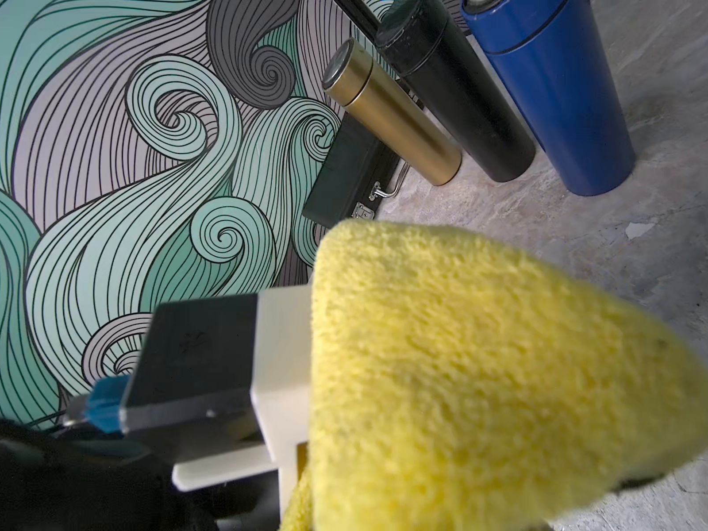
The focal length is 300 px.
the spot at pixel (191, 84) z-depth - 580 millimeters
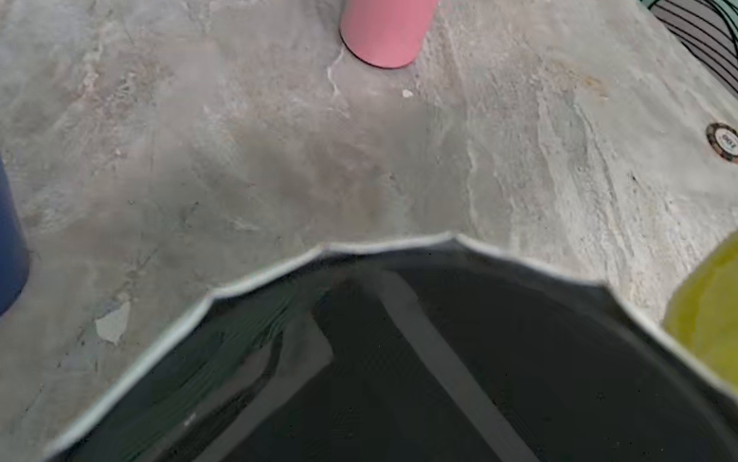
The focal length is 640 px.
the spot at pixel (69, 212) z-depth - 366 millimeters
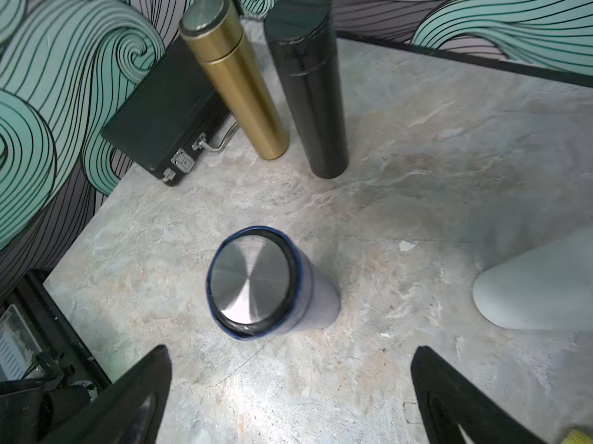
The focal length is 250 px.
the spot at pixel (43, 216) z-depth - 490 millimeters
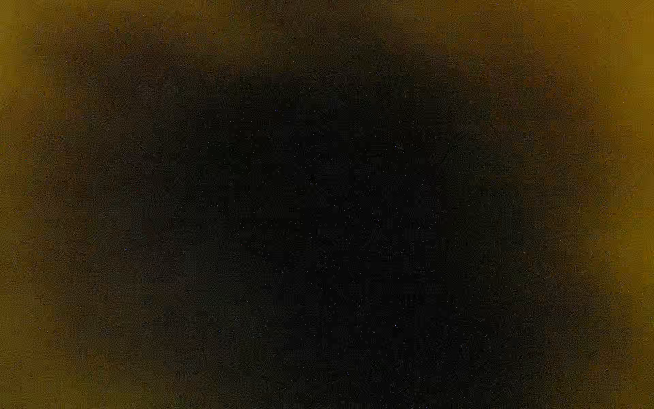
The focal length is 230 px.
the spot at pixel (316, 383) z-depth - 28 millimeters
